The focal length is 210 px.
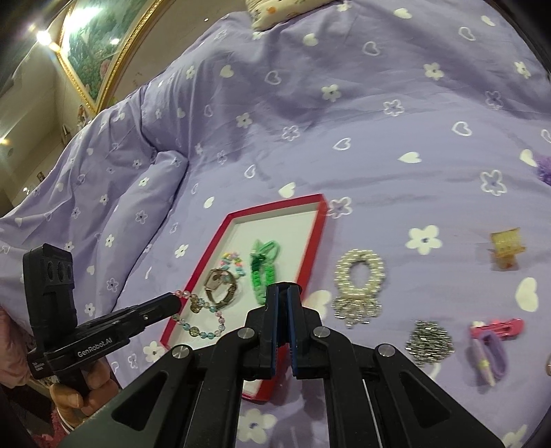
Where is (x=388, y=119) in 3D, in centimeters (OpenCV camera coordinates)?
(21.4, -23.0, 33.1)

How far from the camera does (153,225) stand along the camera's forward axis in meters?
0.627

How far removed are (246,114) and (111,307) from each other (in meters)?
0.696

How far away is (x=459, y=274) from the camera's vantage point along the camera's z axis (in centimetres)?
15.2

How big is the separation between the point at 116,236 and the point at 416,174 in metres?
0.789

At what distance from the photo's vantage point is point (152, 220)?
0.625 m

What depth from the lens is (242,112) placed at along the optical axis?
0.480m

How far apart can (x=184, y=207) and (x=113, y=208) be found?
1.163 ft

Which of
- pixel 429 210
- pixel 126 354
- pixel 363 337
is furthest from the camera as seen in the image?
pixel 126 354

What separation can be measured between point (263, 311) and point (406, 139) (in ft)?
1.186

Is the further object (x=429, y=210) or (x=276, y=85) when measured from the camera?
(x=276, y=85)

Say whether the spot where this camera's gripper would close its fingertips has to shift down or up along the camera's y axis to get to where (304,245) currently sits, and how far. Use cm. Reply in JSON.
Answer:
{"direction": "up", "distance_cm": 2.4}

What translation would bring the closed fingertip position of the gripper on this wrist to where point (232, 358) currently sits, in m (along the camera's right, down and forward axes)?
(-0.018, 0.007, -0.065)

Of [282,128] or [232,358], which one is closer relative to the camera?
[232,358]

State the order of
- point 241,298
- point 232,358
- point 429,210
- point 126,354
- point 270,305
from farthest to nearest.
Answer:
point 126,354 → point 241,298 → point 429,210 → point 270,305 → point 232,358

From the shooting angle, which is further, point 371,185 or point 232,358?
point 371,185

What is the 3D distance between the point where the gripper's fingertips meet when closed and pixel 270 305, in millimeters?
29

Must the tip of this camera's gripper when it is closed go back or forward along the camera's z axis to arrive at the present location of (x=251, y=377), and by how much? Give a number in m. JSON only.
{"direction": "back", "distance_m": 0.062}

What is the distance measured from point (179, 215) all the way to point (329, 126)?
49.8cm

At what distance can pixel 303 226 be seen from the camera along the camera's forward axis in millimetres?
326

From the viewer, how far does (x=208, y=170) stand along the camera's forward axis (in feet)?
2.054

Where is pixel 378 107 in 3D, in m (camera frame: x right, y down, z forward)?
(0.203, -0.266, 0.345)

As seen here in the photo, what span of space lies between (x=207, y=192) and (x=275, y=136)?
25.5 centimetres

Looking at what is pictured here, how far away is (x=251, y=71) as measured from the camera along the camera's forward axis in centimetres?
39.9

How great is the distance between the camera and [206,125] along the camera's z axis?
560 millimetres

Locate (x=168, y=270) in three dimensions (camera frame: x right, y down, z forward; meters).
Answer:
(-0.265, 0.081, 0.449)

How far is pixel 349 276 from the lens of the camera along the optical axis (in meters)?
0.225
